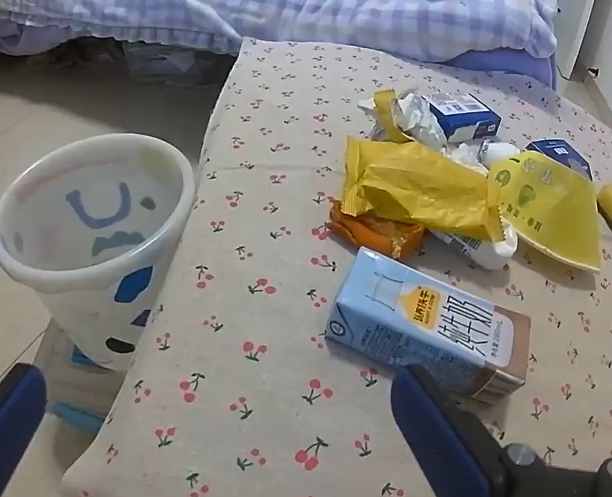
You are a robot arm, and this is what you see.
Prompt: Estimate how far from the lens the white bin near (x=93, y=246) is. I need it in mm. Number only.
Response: 442

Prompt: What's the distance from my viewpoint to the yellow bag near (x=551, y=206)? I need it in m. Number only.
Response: 0.291

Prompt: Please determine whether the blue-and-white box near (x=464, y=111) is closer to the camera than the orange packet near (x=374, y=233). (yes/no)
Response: No

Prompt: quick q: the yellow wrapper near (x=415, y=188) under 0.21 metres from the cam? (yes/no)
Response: No

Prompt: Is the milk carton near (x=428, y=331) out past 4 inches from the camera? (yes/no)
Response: Yes

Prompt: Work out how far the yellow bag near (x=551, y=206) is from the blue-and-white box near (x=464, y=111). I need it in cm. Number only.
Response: 16.8

